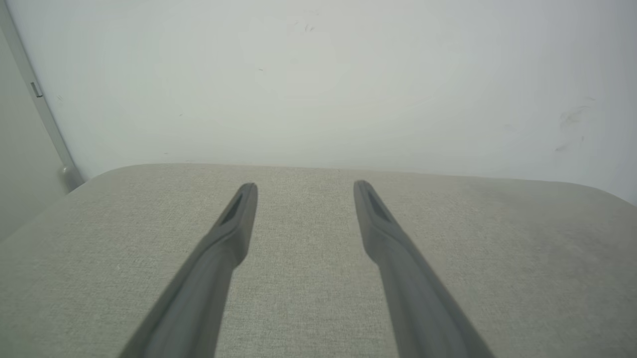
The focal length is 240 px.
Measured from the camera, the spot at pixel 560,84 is fifty-nine centimetres away.
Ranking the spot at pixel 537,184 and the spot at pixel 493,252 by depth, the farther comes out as the spot at pixel 537,184.
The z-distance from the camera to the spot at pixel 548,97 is sixty-one centimetres.
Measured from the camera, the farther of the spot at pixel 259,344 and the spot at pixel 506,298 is the spot at pixel 506,298.
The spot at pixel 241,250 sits eight centimetres from the camera.
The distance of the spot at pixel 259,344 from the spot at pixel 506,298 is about twenty-five centimetres.
